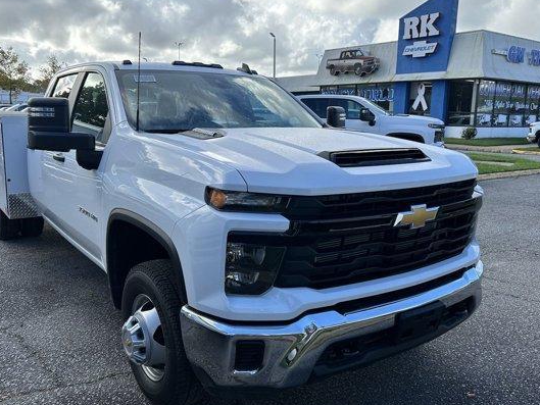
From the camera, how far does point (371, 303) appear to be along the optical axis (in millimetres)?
2381

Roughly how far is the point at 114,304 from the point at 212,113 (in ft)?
4.64

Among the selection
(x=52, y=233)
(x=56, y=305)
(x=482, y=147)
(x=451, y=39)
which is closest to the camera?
(x=56, y=305)

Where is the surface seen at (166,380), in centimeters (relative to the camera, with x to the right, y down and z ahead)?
(-51, 88, 252)

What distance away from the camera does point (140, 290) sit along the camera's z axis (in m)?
2.68

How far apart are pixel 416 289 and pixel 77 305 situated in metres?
2.81

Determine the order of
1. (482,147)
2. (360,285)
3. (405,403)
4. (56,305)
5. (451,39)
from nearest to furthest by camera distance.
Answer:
(360,285) < (405,403) < (56,305) < (482,147) < (451,39)

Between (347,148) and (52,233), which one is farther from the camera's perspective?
(52,233)

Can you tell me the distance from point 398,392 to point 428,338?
57 centimetres

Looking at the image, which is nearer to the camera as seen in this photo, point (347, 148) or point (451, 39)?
point (347, 148)

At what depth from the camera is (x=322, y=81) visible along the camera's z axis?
117 feet

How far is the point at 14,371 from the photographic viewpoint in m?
3.10

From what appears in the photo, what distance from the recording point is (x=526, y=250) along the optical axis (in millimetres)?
5878

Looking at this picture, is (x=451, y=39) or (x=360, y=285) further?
(x=451, y=39)

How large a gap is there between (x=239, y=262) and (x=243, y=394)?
0.58 metres

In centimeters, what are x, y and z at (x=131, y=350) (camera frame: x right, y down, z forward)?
(-73, 78, 269)

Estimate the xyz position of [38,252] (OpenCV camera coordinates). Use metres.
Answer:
(-2.51, 0.54, 5.52)

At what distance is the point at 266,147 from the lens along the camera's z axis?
256 centimetres

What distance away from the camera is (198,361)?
7.33 ft

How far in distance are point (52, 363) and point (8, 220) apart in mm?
3089

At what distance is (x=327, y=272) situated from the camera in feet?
7.36

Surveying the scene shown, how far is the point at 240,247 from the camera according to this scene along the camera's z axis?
2.12 metres

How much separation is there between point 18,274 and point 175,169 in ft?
10.3
